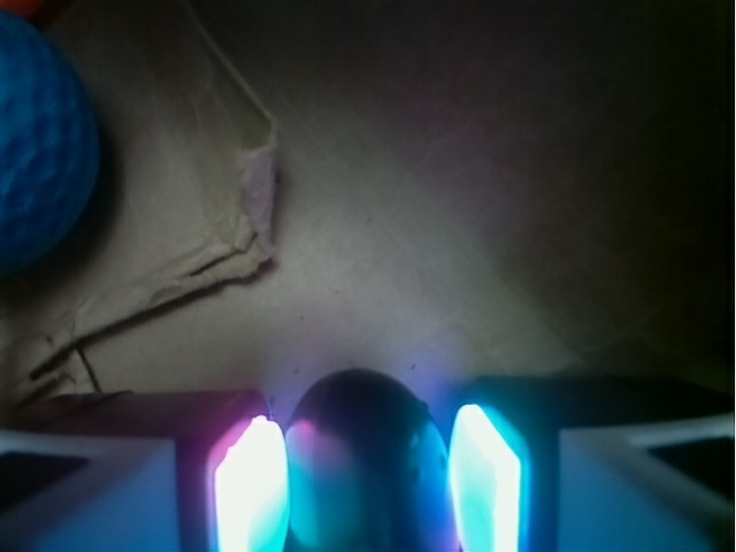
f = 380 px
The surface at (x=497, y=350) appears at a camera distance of 69 mm.
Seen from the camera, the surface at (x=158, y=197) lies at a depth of 68 mm.
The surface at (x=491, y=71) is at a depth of 72 mm.
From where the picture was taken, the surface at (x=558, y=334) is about 69 mm away.
